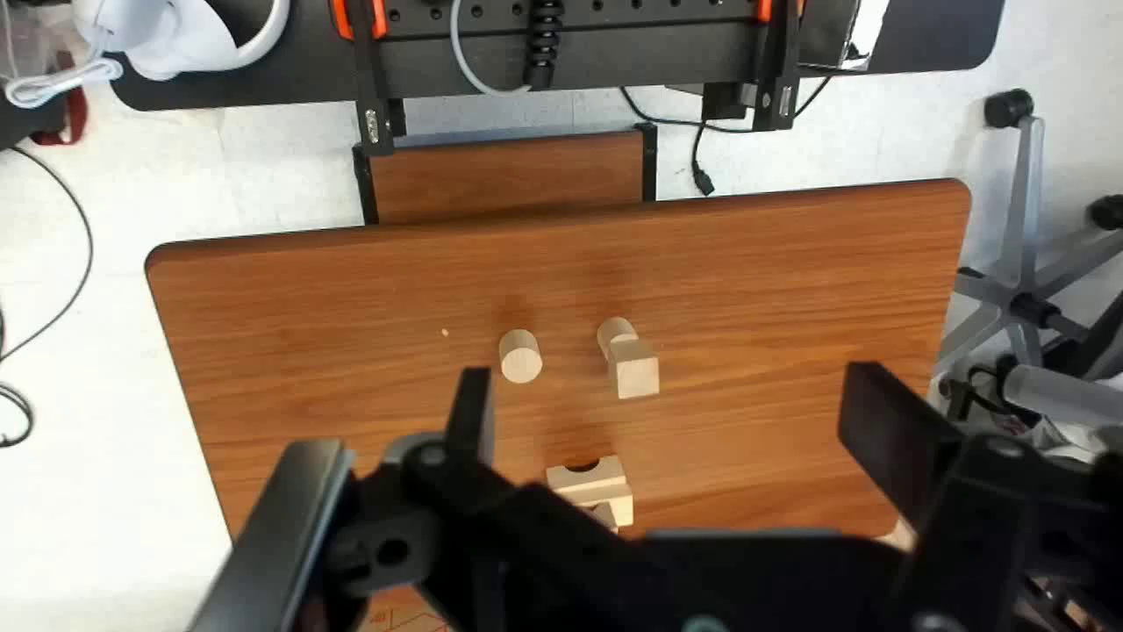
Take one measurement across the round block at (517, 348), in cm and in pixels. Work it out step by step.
True span ≈ 3.9 cm
Opposite edges: (513, 330), (525, 381)
Span in pixels = √((525 − 513)² + (381 − 330)²) = 52 px
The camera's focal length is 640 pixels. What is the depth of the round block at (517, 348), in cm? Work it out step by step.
Distance = focal length × true span / span in pixels = 640 × 3.9 / 52 = 48.0 cm
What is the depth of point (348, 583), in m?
0.10
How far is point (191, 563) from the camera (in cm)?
146.8
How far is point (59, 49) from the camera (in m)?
0.45
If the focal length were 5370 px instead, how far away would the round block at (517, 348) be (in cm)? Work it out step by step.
Distance = focal length × true span / span in pixels = 5370 × 3.9 / 52 = 402.8 cm
